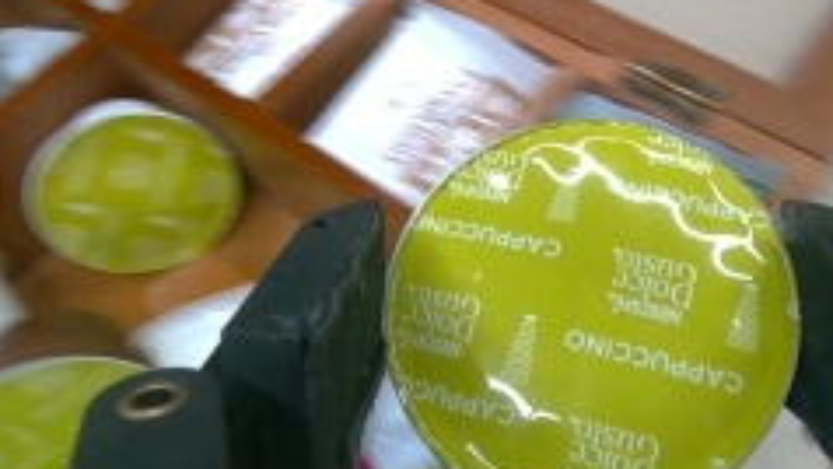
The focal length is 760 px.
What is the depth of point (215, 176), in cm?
21.8
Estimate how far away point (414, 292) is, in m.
0.085
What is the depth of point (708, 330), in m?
0.081
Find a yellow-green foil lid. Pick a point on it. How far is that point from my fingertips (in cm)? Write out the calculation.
Where the fingertips would meet: at (572, 261), depth ≈ 11.2 cm
Yellow-green foil lid: at (593, 299), depth ≈ 8.2 cm
Ahead = object depth - fingertip depth = 8.2 - 11.2 = -3.0 cm
Right of the fingertips ≈ 0.0 cm
Down from the fingertips ≈ 0.2 cm
Distance = √(ahead² + right² + down²) = √((-3.0)² + 0.0² + 0.2²) = 3.0 cm
